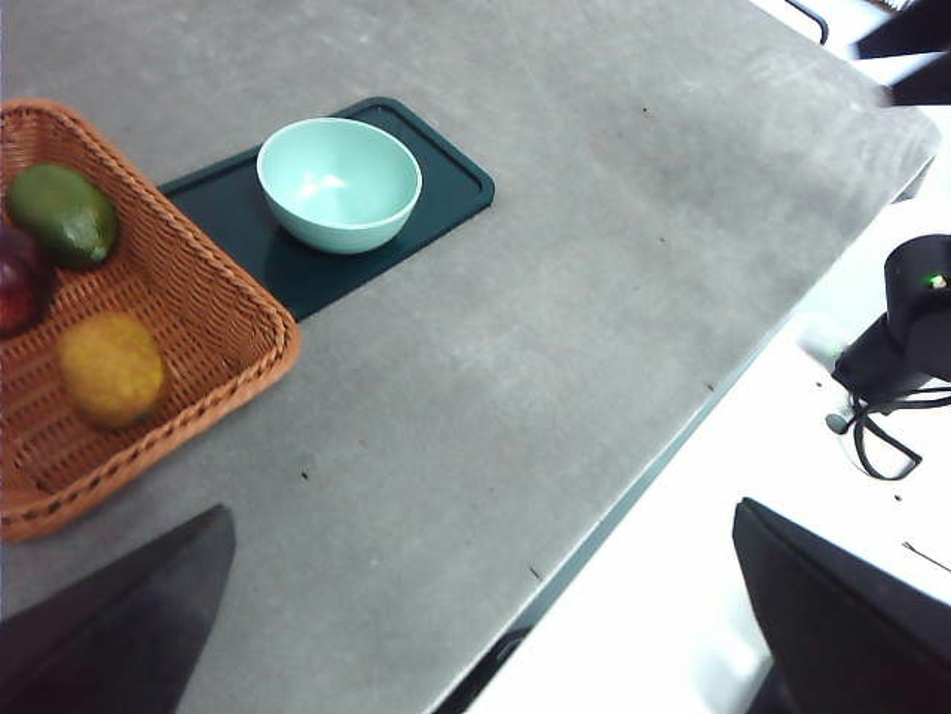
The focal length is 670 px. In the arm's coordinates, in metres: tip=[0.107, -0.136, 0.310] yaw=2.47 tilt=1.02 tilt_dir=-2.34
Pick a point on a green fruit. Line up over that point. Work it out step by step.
Green fruit: at (64, 213)
Where the gripper would land: below the image
Offset right in the image: about -0.240 m
Offset up in the image: about 0.288 m
Image right, in the arm's axes = (cos(yaw), sin(yaw)) = (cos(2.47), sin(2.47)) = (-0.783, 0.622)
Image up, in the arm's axes = (-sin(yaw), cos(yaw)) = (-0.622, -0.783)
Move = offset right * image right + offset up * image up = -0.240 * (-0.783, 0.622) + 0.288 * (-0.622, -0.783) = (0.009, -0.375) m
Goal = tip + move = (0.107, -0.136) + (0.009, -0.375) = (0.116, -0.511) m
Distance to move = sqrt(0.009^2 + (-0.375)^2) = 0.375 m
Lined up before the move (within 0.02 m)? 0.375 >= 0.02, so no
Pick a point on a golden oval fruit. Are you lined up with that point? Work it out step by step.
Golden oval fruit: at (112, 368)
Where the gripper would land: below the image
Offset right in the image: about -0.180 m
Offset up in the image: about 0.180 m
Image right, in the arm's axes = (cos(yaw), sin(yaw)) = (cos(2.47), sin(2.47)) = (-0.783, 0.622)
Image up, in the arm's axes = (-sin(yaw), cos(yaw)) = (-0.622, -0.783)
Move = offset right * image right + offset up * image up = -0.180 * (-0.783, 0.622) + 0.180 * (-0.622, -0.783) = (0.029, -0.253) m
Goal = tip + move = (0.107, -0.136) + (0.029, -0.253) = (0.136, -0.389) m
Distance to move = sqrt(0.029^2 + (-0.253)^2) = 0.255 m
Lined up (within 0.02 m)? 0.255 >= 0.02, so no
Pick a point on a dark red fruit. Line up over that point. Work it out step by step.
Dark red fruit: at (18, 281)
Where the gripper would land: below the image
Offset right in the image: about -0.249 m
Offset up in the image: about 0.233 m
Image right, in the arm's axes = (cos(yaw), sin(yaw)) = (cos(2.47), sin(2.47)) = (-0.783, 0.622)
Image up, in the arm's axes = (-sin(yaw), cos(yaw)) = (-0.622, -0.783)
Move = offset right * image right + offset up * image up = -0.249 * (-0.783, 0.622) + 0.233 * (-0.622, -0.783) = (0.050, -0.337) m
Goal = tip + move = (0.107, -0.136) + (0.050, -0.337) = (0.157, -0.473) m
Distance to move = sqrt(0.050^2 + (-0.337)^2) = 0.341 m
Lined up before the move (within 0.02 m)? 0.341 >= 0.02, so no
